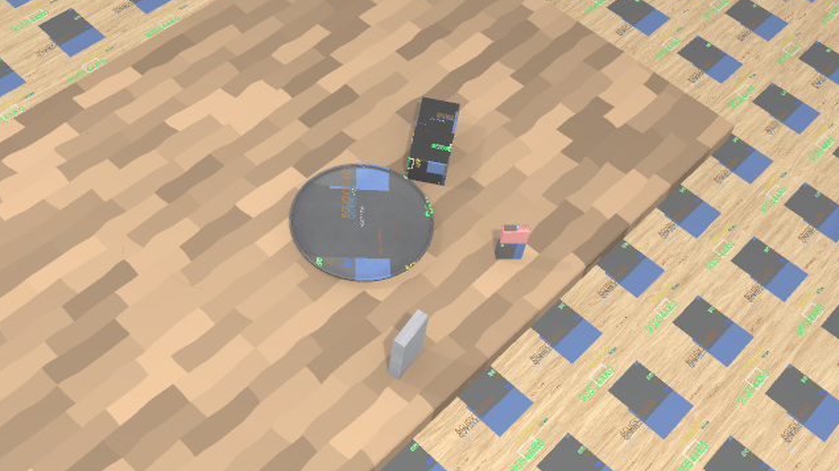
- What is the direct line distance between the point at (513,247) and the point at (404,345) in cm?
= 20
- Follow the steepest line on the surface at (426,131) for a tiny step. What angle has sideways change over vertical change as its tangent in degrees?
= 90
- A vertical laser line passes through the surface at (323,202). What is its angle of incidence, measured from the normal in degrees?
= 0
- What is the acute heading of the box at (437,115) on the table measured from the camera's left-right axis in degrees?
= 80
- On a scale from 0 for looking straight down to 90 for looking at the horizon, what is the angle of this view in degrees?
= 36
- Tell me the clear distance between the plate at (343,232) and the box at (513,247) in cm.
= 7
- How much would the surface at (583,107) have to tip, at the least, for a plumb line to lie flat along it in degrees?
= 90
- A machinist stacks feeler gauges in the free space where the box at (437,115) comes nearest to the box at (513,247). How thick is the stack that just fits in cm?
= 10
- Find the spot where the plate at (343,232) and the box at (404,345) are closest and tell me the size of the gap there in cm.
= 8
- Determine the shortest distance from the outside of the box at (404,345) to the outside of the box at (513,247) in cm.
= 14
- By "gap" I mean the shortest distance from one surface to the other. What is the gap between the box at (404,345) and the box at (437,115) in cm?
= 21
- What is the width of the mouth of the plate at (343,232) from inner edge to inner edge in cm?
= 15
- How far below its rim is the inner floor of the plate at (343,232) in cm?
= 1
